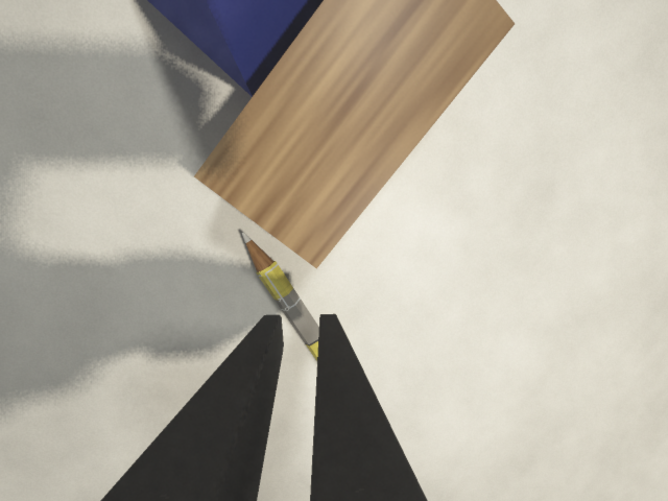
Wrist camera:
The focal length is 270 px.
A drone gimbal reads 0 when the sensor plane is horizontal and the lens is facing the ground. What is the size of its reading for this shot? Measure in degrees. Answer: about 13 deg
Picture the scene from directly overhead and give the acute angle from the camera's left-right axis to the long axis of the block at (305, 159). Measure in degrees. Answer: about 51 deg
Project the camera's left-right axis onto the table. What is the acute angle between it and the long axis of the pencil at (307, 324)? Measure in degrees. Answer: about 60 deg
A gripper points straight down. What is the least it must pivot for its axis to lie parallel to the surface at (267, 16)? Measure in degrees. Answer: about 0 deg
